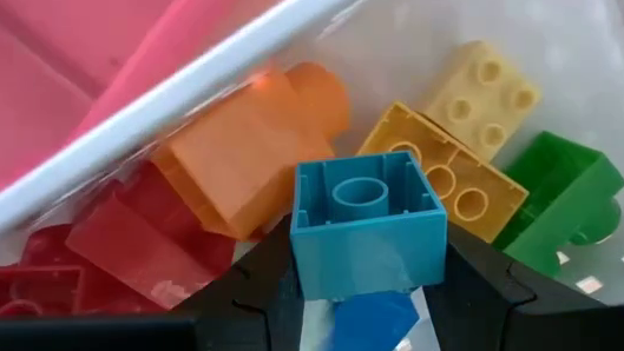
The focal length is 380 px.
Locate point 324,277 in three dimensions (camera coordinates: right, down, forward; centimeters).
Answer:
(0.3, 2.2, 8.5)

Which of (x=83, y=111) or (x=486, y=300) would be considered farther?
(x=83, y=111)

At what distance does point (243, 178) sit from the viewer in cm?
10.3

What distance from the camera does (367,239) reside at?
3.21 inches

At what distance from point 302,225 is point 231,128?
3.3 centimetres

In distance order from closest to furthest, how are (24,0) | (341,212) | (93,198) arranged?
(341,212) → (93,198) → (24,0)

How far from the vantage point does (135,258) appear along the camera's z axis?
12.1cm

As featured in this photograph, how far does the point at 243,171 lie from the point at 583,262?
152 mm

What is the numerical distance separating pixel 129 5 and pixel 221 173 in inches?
3.54

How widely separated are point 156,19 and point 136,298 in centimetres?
10.1

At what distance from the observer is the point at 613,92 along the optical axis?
154 mm

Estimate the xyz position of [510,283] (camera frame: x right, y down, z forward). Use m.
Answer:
(0.034, 0.019, 0.064)

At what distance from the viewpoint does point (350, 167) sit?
0.106 meters

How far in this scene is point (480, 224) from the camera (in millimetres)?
145

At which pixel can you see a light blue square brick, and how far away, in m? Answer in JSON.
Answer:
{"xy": [368, 222], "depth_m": 0.080}

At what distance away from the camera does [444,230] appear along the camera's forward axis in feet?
0.261

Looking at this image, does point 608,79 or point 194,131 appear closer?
point 194,131

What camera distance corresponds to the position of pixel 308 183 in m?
0.103
